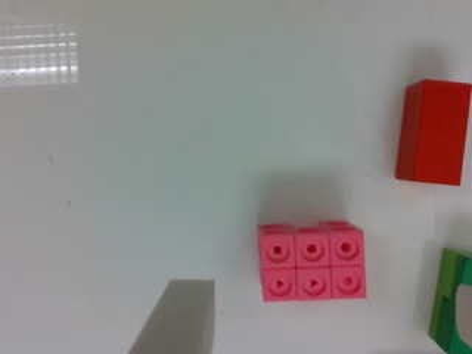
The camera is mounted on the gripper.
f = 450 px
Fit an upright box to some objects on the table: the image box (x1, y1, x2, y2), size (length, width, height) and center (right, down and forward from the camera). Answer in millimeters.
pink linking cube block: [319, 221, 364, 266], [21, 21, 38], [62, 38, 276] mm
pink linking cube block: [258, 224, 295, 268], [21, 20, 38], [24, 40, 277] mm

